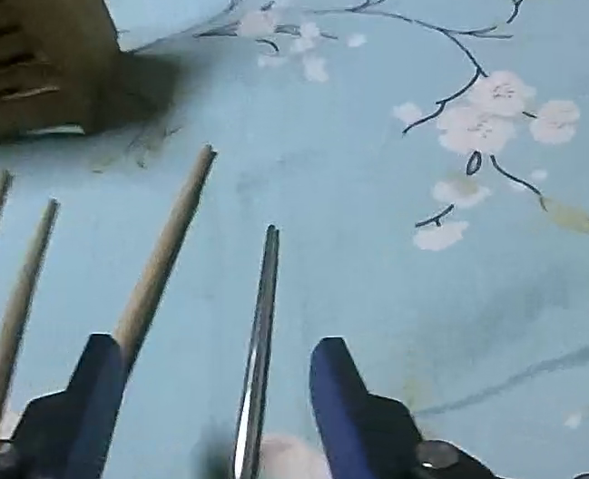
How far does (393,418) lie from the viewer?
0.095 meters

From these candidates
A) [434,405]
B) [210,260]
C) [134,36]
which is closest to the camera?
[434,405]

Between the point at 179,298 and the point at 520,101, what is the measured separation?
0.145 meters

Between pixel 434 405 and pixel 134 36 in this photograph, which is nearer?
pixel 434 405

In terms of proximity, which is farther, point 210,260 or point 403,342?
point 210,260

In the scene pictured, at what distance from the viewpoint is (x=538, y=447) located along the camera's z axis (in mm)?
130

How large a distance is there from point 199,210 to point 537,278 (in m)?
0.117

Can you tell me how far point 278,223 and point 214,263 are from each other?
0.025 metres

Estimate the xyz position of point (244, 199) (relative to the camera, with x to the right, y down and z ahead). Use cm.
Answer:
(-1.7, -1.4, 19.6)

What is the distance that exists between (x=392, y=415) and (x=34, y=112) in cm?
21.0

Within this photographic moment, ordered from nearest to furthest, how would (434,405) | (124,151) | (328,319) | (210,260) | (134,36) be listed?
(434,405), (328,319), (210,260), (124,151), (134,36)

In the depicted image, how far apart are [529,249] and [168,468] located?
12.5 cm

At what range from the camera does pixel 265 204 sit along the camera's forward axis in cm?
19.3

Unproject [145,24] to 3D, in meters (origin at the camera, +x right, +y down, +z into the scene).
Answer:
(-0.079, -0.118, 0.283)

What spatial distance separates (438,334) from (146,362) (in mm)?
88

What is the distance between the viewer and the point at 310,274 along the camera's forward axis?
0.174 m

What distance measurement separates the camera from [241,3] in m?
0.275

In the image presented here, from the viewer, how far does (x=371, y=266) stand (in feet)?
0.562

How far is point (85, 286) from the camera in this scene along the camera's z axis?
187 millimetres

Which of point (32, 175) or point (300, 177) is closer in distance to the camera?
point (300, 177)

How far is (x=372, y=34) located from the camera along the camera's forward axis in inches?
9.35

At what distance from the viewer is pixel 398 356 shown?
153 millimetres

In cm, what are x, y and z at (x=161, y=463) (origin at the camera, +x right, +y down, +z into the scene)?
(-3.6, 6.4, 14.6)
